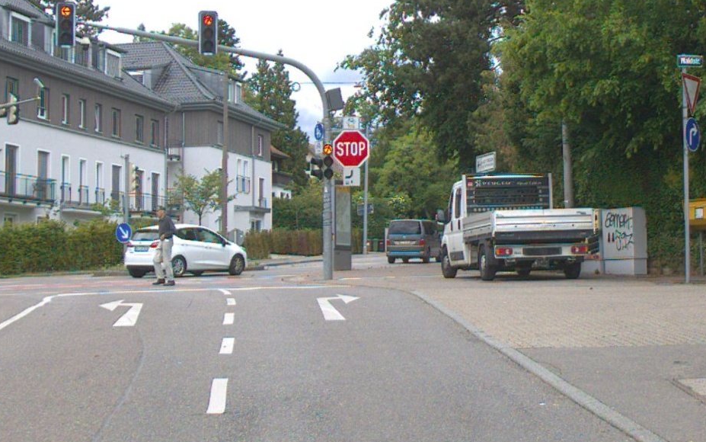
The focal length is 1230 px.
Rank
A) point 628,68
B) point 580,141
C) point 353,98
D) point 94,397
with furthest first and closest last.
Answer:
point 353,98 → point 580,141 → point 628,68 → point 94,397

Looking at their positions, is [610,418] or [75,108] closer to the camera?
[610,418]

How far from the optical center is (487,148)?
119ft

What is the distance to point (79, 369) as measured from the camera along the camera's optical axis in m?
10.6

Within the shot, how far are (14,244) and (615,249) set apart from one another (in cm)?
2891

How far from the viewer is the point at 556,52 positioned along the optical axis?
25.4m

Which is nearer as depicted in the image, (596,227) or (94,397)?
(94,397)

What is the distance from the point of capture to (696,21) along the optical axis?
81.0 ft

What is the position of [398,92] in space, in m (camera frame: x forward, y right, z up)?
(42.20, 1.59, 4.21)

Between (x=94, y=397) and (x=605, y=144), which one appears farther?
(x=605, y=144)

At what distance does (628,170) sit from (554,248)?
360cm

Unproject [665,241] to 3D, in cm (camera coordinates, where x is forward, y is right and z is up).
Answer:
(2623, 674, -43)

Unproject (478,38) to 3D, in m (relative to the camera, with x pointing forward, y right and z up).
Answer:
(38.06, 3.93, 5.42)

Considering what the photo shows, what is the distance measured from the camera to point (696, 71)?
2360cm

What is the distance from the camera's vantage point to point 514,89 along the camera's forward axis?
32002 millimetres

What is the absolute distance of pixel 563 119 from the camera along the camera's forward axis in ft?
83.6

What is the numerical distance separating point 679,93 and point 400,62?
18.6 meters

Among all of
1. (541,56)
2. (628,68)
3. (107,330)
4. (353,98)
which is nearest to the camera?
(107,330)

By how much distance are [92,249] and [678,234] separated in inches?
1268

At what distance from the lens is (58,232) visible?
168 feet

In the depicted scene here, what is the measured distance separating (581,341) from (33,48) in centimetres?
5350

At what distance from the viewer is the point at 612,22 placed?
77.7 feet

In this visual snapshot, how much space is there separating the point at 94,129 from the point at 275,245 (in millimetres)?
16584
